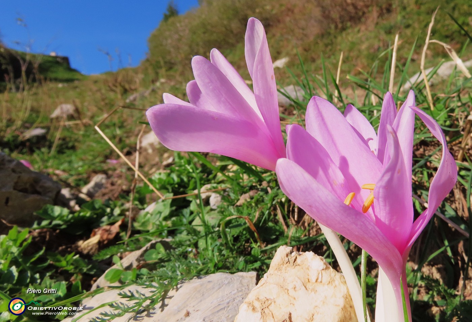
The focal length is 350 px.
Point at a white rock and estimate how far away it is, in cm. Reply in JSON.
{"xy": [183, 300], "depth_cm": 17.3}
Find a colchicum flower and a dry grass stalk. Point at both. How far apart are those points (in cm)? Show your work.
Colchicum flower: pixel (227, 108), depth ≈ 12.8 cm
Dry grass stalk: pixel (134, 181), depth ≈ 25.7 cm
Offset across the image ≈ 8.0 cm
Depth offset = 25.7 − 12.8 = 12.9 cm
Total distance = √(offset across the image² + depth offset²) = √(8.0² + 12.9²) = 15.2 cm
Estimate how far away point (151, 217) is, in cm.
31.1
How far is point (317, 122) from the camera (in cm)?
12.1
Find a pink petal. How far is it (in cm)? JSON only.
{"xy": [439, 179], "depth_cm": 9.8}
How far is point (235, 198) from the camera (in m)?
0.266
